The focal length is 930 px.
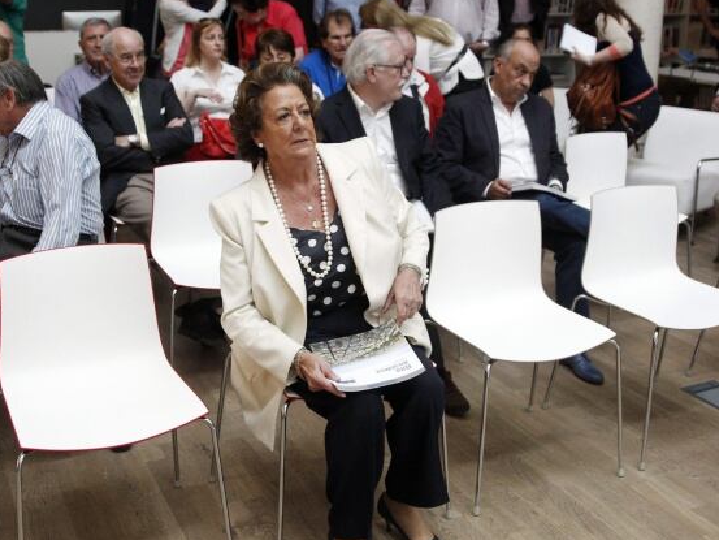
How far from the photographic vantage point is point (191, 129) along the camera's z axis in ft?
14.6

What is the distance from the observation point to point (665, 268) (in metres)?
3.77

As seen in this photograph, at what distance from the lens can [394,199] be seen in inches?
114

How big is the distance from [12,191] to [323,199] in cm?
128

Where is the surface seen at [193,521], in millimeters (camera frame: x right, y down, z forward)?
(-522, 788, 2879)

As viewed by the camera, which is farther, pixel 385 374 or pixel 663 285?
pixel 663 285

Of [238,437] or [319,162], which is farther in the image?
[238,437]

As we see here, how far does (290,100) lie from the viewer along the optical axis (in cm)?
262

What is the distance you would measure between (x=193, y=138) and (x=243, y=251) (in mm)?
1990

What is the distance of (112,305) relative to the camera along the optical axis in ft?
9.15

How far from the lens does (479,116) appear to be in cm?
407

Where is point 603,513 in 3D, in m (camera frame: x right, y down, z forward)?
(0.77, 0.77, 2.99)

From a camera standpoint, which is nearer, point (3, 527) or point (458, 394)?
point (3, 527)

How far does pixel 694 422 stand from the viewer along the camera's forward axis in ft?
11.9

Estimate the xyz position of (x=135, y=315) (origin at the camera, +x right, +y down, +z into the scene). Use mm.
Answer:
(-692, 141, 2831)

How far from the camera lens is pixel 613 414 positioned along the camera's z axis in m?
3.66

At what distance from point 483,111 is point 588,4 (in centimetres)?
193

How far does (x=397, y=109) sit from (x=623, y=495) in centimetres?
181

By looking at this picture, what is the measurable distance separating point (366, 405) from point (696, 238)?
13.4 ft

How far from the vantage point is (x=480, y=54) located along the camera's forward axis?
7219 mm

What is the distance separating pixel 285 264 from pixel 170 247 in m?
1.39
